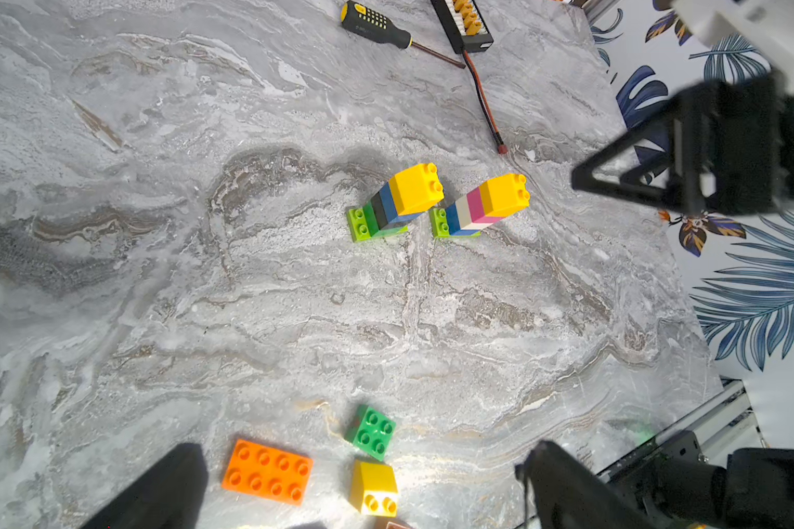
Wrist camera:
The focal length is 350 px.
Quick check: fingertips to the long orange plastic brick, along the approach axis, how far in mm?
Answer: 109 millimetres.
The long orange plastic brick is the target. How far do I shift sideways and vertically to align in mm?
Answer: Left by 78 millimetres, down by 166 millimetres.
